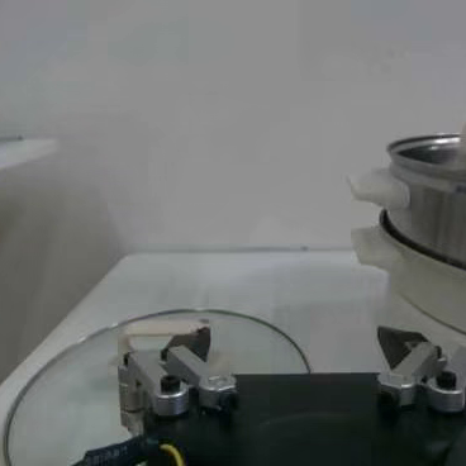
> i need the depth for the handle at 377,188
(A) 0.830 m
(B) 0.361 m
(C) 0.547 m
B
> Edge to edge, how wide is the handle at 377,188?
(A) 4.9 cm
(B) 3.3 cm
A
